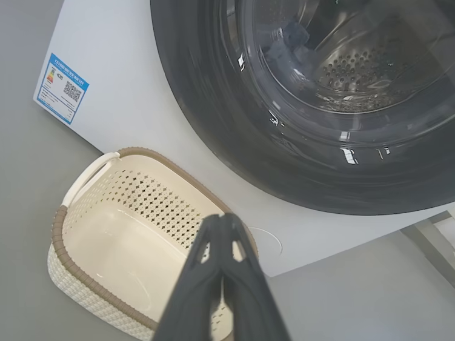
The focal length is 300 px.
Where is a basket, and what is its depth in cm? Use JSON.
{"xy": [134, 208], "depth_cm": 51.1}
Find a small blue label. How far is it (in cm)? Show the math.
Location: (64, 86)
Edges: (42, 80), (82, 99)
Span in pixels = √((82 − 42)² + (99 − 80)²) = 44 px
Physical span ≈ 6.8 cm
Depth = focal length × physical span ÷ span in pixels = 300 × 6.8 ÷ 44 = 46.4 cm
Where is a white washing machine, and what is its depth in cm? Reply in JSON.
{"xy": [388, 83], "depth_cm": 36.2}
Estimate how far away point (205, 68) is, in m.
0.341
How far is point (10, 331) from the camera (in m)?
0.336
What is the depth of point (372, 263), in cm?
98.0
